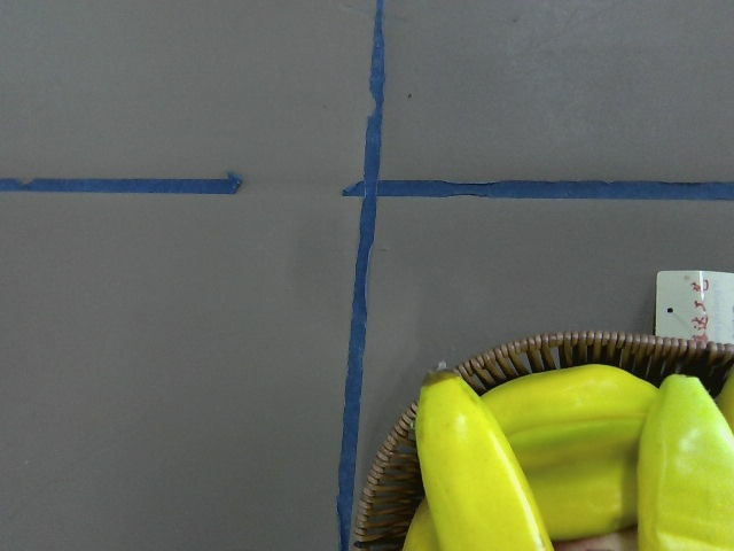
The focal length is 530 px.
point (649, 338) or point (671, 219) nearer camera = point (649, 338)
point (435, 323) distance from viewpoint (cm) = 31.0
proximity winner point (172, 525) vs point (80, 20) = point (172, 525)
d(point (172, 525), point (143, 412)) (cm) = 7.4
